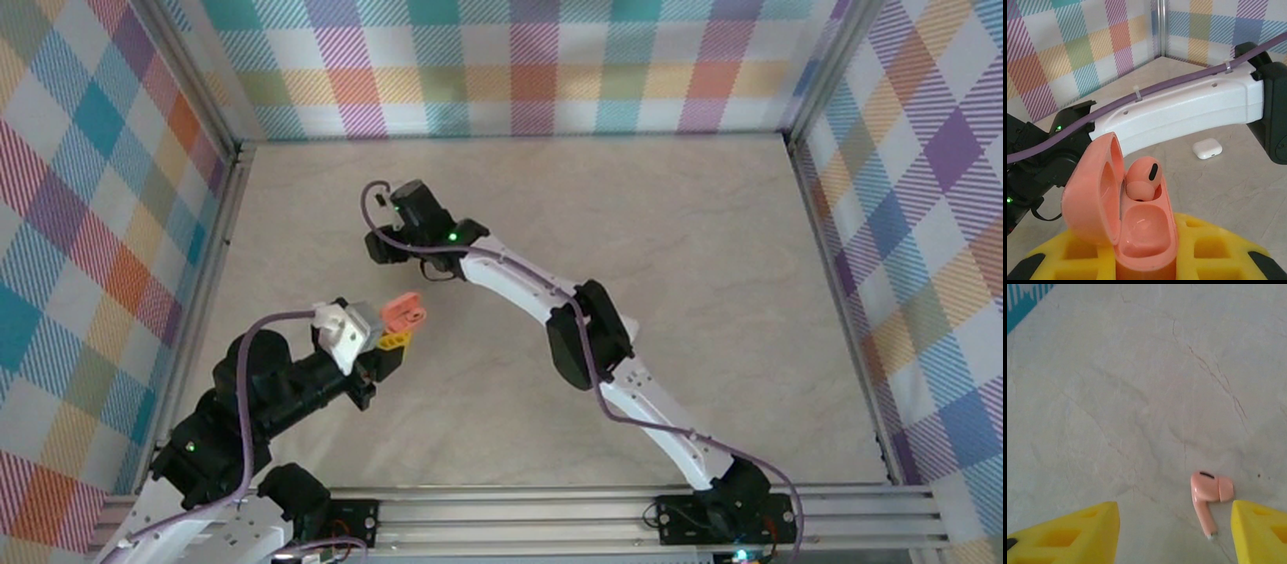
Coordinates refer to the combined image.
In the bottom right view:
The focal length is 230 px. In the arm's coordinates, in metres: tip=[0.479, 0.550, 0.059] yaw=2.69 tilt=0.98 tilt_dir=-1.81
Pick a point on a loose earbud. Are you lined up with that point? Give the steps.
Loose earbud: pixel (1207, 499)
Where the gripper would land if lowered vertically: (1193, 521)
Error right in the image: about 0.009 m
Error up in the image: about 0.009 m
Image right, in the arm's axes = (cos(yaw), sin(yaw)) = (cos(2.69), sin(2.69)) = (-0.900, 0.436)
Image up, in the arm's axes = (-sin(yaw), cos(yaw)) = (-0.436, -0.900)
Move = error right * image right + error up * image up = 0.009 * (-0.900, 0.436) + 0.009 * (-0.436, -0.900) = (-0.012, -0.004) m
Goal = tip + move = (0.479, 0.550) + (-0.012, -0.004) = (0.467, 0.546) m
Distance to move = sqrt((-0.012)^2 + (-0.004)^2) = 0.013 m
Lined up (within 0.02 m)? 0.013 < 0.02, so yes
